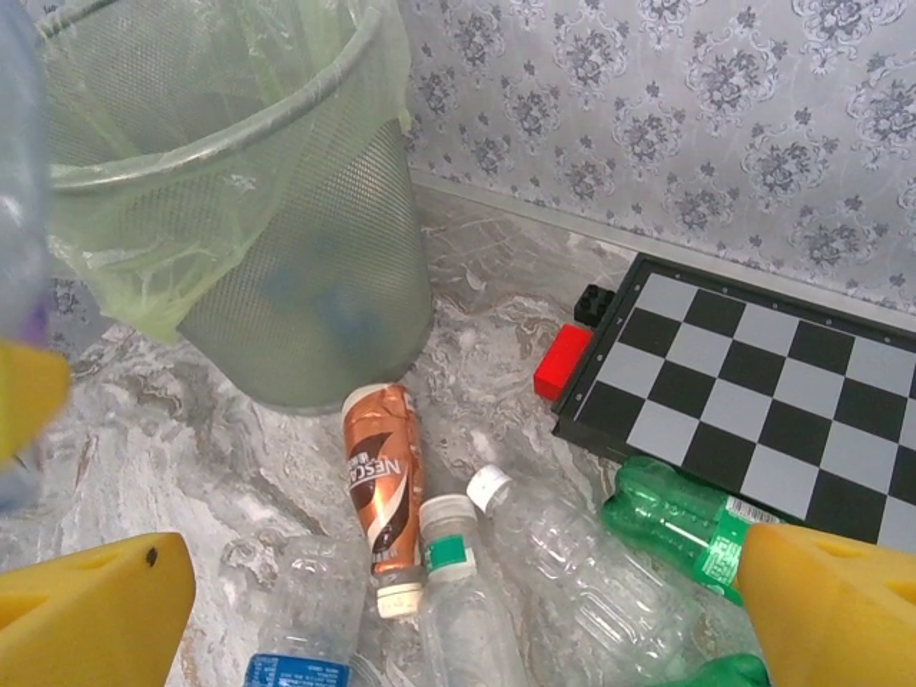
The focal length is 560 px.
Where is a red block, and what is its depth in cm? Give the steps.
Pixel: (558, 365)
Opposite edges: (541, 395), (579, 326)
Apparent size = √((579 - 541)² + (395 - 326)²) = 79 px
Actual size ≈ 6.8 cm
Depth = focal length · actual size / apparent size = 560 · 6.8 / 79 = 48.2 cm
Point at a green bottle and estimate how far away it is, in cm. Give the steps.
Pixel: (666, 514)
Opposite edges: (668, 562), (704, 484)
Apparent size = √((704 - 668)² + (562 - 484)²) = 86 px
Actual size ≈ 5.6 cm
Depth = focal length · actual size / apparent size = 560 · 5.6 / 86 = 36.5 cm
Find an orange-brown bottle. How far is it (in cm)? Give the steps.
Pixel: (379, 415)
Opposite edges: (377, 386), (400, 615)
Apparent size = √((400 - 377)² + (615 - 386)²) = 230 px
Actual size ≈ 16.2 cm
Depth = focal length · actual size / apparent size = 560 · 16.2 / 230 = 39.4 cm
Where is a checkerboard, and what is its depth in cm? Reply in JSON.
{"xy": [780, 400], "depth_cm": 40.2}
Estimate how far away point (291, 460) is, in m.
0.480
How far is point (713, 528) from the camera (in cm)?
34.1
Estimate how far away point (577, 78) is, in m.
0.496
